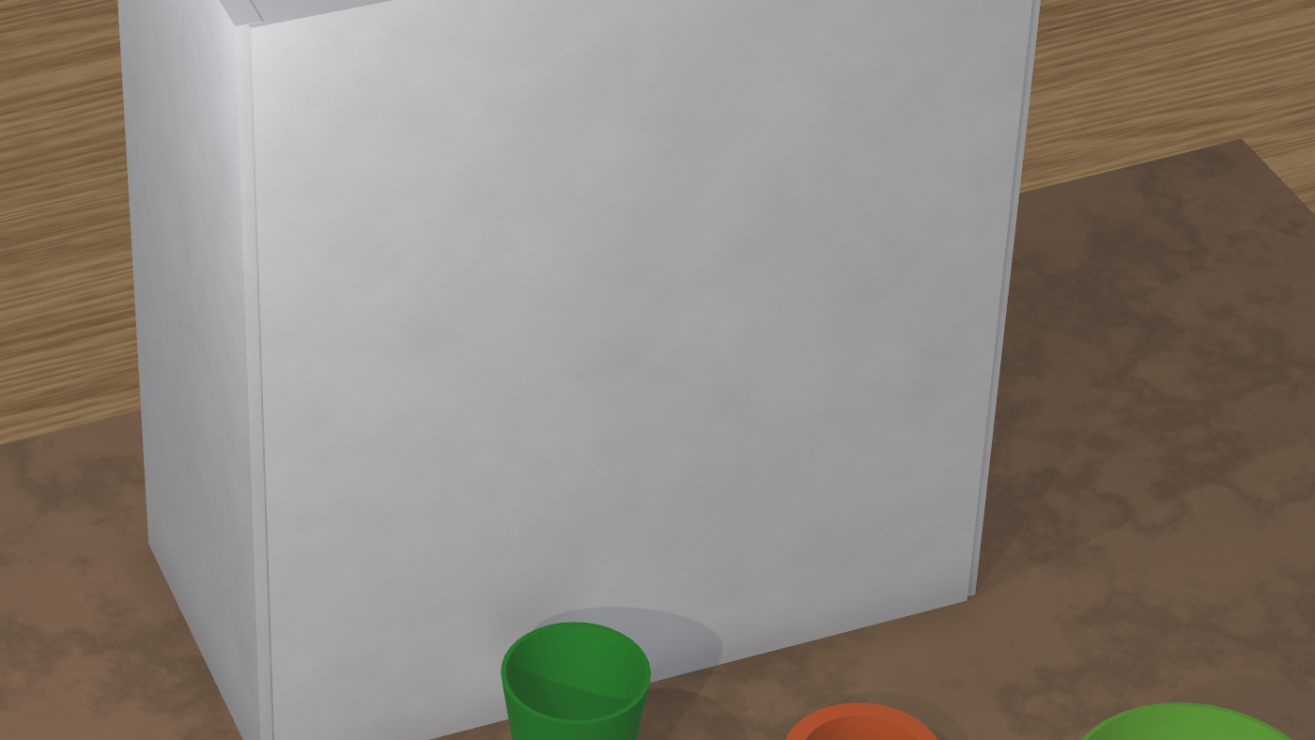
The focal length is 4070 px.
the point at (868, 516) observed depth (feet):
8.3
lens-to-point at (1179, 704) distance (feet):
8.1
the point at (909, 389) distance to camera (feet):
8.1
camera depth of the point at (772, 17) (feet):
7.4
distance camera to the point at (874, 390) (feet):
8.1
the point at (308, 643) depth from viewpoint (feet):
7.9
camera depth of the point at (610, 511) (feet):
8.0
